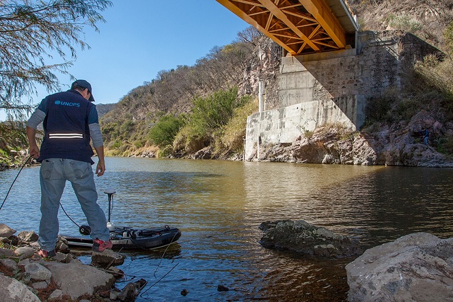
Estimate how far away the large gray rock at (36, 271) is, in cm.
281.4
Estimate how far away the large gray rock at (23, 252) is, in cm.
331.1
